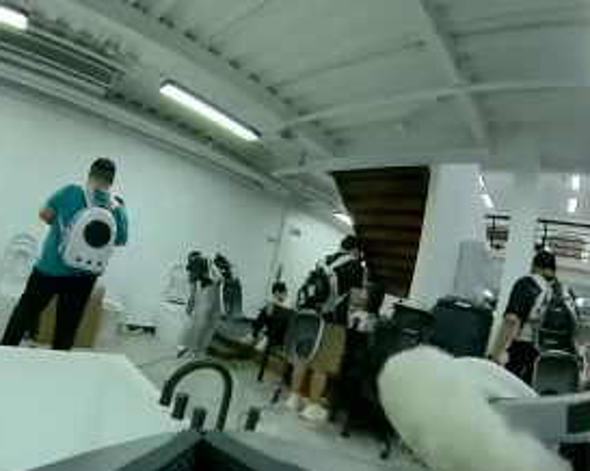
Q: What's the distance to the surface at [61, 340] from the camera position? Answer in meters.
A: approximately 1.78 metres
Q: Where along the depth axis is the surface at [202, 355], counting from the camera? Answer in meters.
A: approximately 3.46 metres
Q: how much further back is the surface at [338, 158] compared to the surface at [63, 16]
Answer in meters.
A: approximately 1.96 metres
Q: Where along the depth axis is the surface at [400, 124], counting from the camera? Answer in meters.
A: approximately 3.32 metres
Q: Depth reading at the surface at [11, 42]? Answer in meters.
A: approximately 1.89 metres
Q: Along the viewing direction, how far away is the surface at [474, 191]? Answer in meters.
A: approximately 4.70 metres
